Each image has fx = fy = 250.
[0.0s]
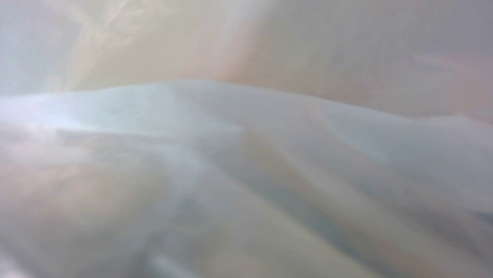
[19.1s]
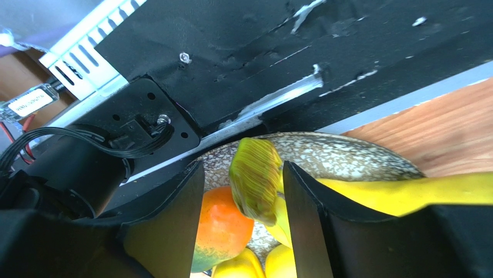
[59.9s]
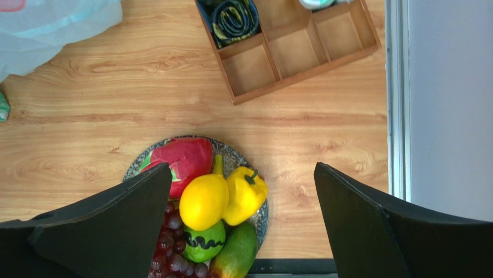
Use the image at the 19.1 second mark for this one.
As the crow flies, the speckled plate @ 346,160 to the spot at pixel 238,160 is four inches.
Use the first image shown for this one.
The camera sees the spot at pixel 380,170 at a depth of six inches.
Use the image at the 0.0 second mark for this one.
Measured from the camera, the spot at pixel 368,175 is six inches away.
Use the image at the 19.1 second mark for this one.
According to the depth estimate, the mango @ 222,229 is eight inches from the camera.
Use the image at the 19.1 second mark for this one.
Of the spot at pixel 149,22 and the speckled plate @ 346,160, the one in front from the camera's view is the spot at pixel 149,22.
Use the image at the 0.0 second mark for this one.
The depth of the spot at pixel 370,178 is six inches.
